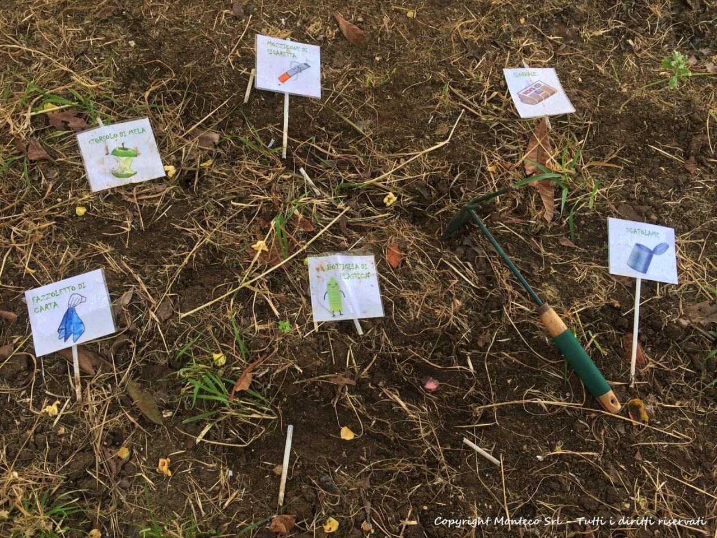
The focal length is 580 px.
The dry brown leaf at (542, 158) lies at roughly 106 cm from the camera.
Point (255, 435) appears at a camera distance of 84 cm.
The real-world distance between the white label card at (69, 312) and the white plastic stick at (635, 334) is approximately 88 cm.
The estimated depth of the white plastic stick at (635, 334) from the camera is 93 cm.
In this image, the depth of the green rubber grip is roughly 86 cm.
